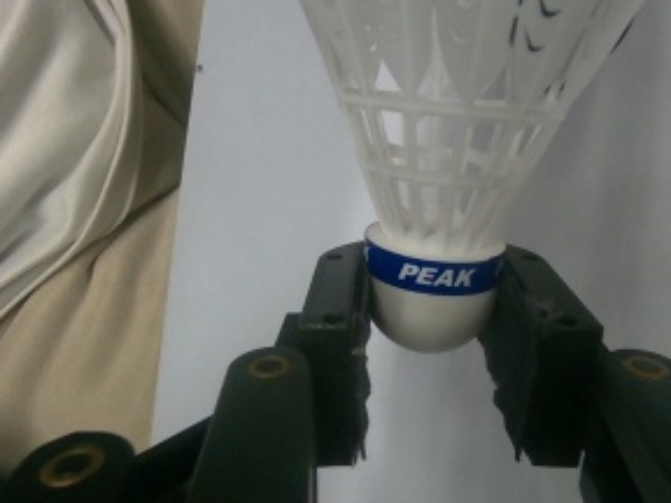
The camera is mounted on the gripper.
(1) What's the camera depth reading for the shuttlecock at x=443, y=157 (centimetres)?
Solution: 6.4 cm
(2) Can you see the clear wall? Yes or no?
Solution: No
(3) Tell me the distance from the viewpoint to the spot at pixel x=103, y=119. Report lengths in centimetres.
Solution: 22.9 cm
